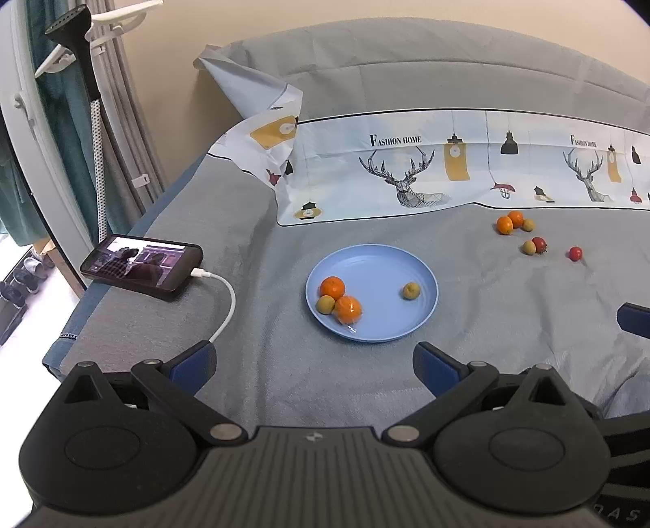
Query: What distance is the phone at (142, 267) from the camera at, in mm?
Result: Roughly 301 millimeters.
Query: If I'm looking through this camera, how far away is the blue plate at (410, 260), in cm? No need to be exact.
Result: I'd say 48 centimeters.
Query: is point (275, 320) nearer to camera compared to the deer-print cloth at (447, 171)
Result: yep
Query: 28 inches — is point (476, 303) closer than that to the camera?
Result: yep
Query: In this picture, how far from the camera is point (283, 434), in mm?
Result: Around 60 millimeters.
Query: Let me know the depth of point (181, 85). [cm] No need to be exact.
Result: 77 centimeters, roughly.
